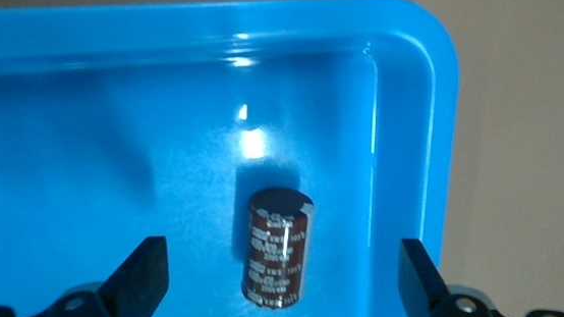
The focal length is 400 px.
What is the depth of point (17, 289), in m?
0.17
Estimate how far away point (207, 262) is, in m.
0.19
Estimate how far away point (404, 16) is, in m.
0.15
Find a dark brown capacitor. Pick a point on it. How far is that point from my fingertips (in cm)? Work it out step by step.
Where the fingertips would meet: at (282, 261), depth: about 16.4 cm
Dark brown capacitor: at (276, 246), depth: about 16.5 cm
Forward = object depth - fingertip depth = 16.5 - 16.4 = 0.1 cm
Right of the fingertips: about -0.3 cm
Down from the fingertips: about -0.6 cm
Straight-line distance = sqrt(forward^2 + right^2 + down^2) = sqrt(0.1^2 + (-0.3)^2 + (-0.6)^2) = 0.7 cm
